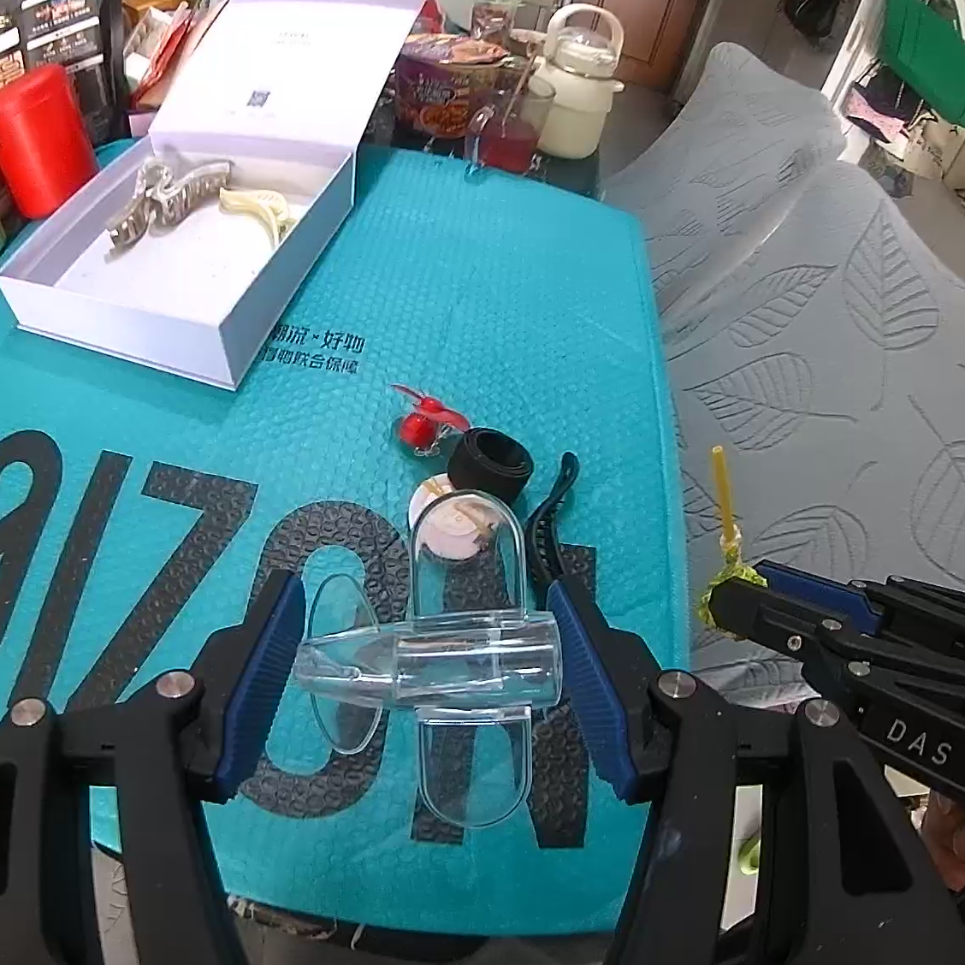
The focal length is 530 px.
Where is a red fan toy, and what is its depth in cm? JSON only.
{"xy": [434, 419], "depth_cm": 30.4}
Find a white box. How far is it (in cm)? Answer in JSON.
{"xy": [277, 91], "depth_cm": 39.1}
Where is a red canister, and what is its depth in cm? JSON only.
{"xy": [35, 126], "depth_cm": 33.2}
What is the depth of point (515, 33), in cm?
71.3
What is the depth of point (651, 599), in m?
0.278
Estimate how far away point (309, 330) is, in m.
0.357
